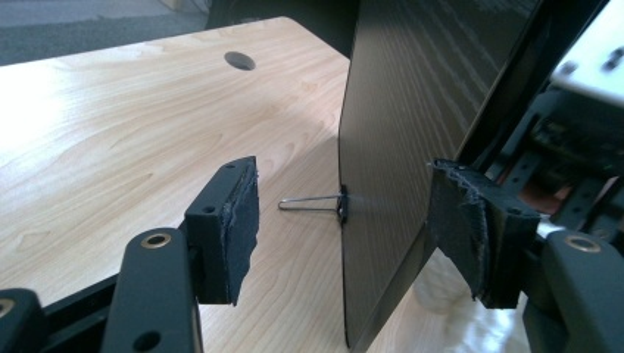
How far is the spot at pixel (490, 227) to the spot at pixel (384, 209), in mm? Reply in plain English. From the spot at pixel (490, 227) to the spot at pixel (384, 209) it is 135 millimeters.
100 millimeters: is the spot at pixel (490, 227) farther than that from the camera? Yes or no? No.
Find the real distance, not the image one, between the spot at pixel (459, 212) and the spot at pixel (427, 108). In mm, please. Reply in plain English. From the spot at pixel (459, 212) to the spot at pixel (427, 108) it is 88 millimeters.
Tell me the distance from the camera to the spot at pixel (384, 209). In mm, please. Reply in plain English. The spot at pixel (384, 209) lies at roughly 210 millimeters from the camera.
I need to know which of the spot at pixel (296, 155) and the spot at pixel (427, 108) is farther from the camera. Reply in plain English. Comparing the spot at pixel (296, 155) with the spot at pixel (427, 108), the object at greater depth is the spot at pixel (296, 155).
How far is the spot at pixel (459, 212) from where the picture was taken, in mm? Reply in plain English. The distance from the camera to the spot at pixel (459, 212) is 87 millimeters.
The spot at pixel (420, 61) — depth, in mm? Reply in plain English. The spot at pixel (420, 61) lies at roughly 175 millimeters from the camera.
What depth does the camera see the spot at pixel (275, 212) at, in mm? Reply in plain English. In camera coordinates, the spot at pixel (275, 212) has a depth of 333 millimeters.
